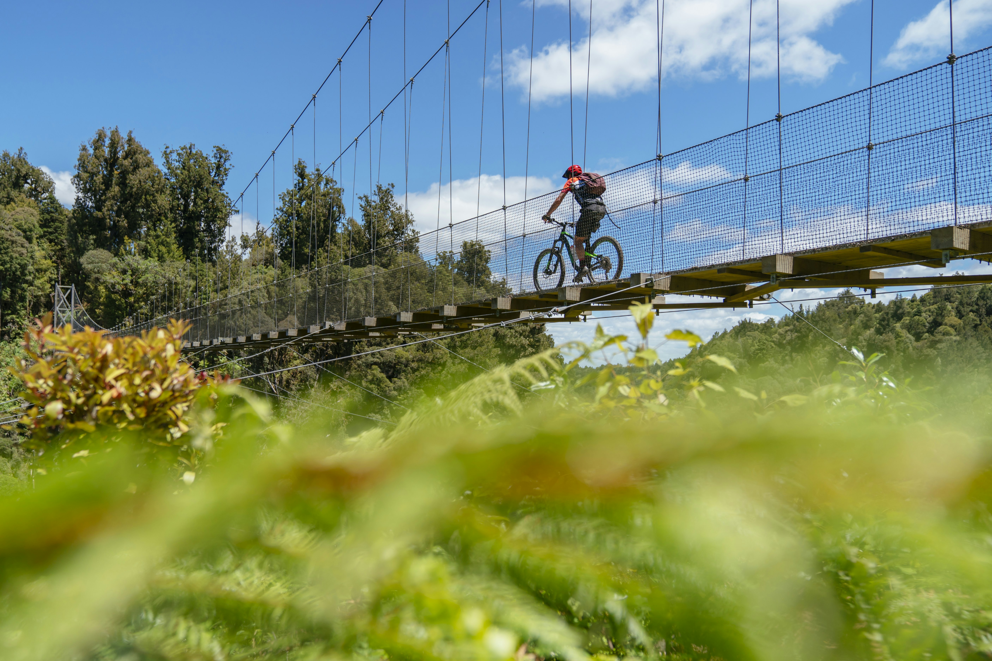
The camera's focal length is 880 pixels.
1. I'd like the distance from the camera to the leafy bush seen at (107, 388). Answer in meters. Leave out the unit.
4.34
